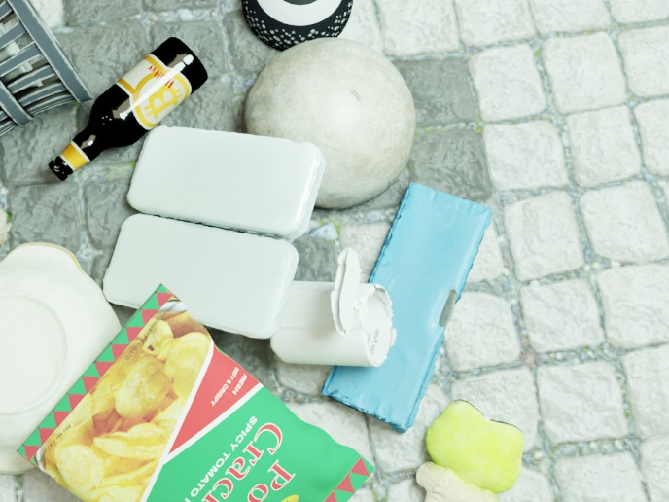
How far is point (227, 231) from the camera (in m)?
0.825
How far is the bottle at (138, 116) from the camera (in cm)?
90.0
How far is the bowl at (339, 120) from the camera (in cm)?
87.7
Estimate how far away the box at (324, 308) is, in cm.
79.1
